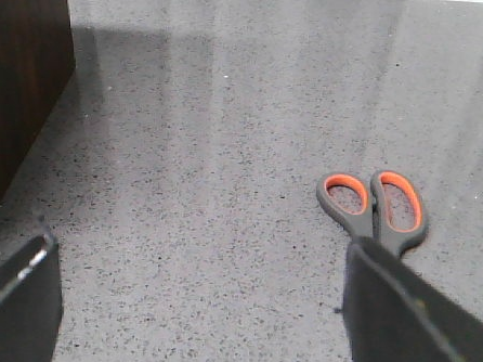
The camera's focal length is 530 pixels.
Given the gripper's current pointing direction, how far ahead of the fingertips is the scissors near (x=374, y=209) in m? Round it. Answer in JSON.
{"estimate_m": 0.25}
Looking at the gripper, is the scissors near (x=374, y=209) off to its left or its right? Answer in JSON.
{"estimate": "right"}
